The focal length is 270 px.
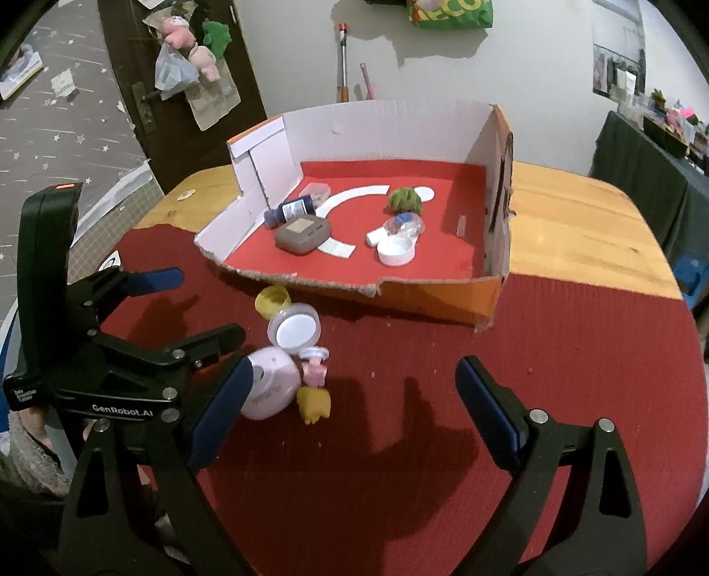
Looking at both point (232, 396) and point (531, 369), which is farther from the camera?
point (531, 369)

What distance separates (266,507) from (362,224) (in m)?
0.268

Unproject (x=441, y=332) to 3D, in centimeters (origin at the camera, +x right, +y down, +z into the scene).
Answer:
(6.3, 3.6, 18.6)

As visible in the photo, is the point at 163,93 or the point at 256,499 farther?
the point at 163,93

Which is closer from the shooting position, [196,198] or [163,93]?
[196,198]

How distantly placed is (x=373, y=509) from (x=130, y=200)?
4.030 feet

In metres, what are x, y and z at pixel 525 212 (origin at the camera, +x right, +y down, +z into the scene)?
(0.201, -0.082, 0.266)

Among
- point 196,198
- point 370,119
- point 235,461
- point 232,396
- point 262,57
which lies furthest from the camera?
point 262,57

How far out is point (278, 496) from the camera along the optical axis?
126 millimetres

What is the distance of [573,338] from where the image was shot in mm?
154

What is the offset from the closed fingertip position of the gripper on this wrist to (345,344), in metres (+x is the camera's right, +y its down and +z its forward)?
(-0.006, 0.008, 0.065)

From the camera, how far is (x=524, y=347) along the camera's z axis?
163mm

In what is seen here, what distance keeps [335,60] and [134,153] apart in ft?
3.316

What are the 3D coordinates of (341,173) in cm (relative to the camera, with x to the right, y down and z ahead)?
(-1.5, -15.0, 35.8)

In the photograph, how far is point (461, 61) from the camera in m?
0.801

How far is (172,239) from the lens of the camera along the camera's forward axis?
36.8 centimetres

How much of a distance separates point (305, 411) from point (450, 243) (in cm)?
18.5

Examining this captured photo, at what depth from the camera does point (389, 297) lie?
177mm

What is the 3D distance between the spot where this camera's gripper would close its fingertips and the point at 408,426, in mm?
63

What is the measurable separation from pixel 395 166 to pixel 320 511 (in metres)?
0.355

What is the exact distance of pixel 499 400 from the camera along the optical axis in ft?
0.249

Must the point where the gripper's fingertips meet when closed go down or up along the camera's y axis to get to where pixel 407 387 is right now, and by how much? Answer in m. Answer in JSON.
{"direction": "down", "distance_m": 0.031}

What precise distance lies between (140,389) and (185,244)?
1.029 feet

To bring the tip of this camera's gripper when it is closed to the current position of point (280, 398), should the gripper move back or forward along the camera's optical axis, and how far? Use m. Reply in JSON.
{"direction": "forward", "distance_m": 0.023}

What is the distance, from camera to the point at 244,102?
1232 mm

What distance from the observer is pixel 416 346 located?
18.3cm

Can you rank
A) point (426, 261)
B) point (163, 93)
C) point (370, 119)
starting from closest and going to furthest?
point (426, 261) → point (370, 119) → point (163, 93)
